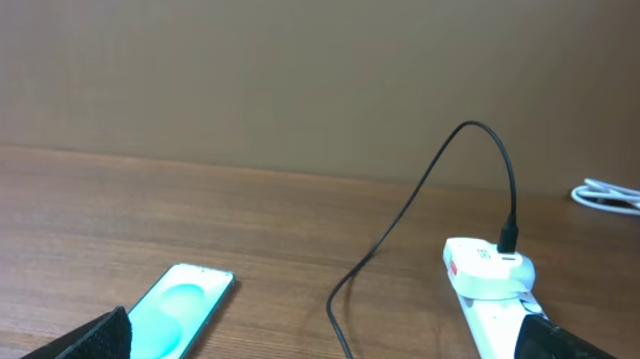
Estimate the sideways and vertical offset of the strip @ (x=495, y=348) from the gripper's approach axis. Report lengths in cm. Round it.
right: 13 cm / down: 17 cm

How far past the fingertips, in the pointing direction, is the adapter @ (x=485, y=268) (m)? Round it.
0.22 m

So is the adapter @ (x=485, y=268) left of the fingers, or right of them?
right

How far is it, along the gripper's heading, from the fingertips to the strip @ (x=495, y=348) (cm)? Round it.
16 cm

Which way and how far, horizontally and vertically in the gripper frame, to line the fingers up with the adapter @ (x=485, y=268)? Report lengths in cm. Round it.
right: 14 cm / down: 14 cm

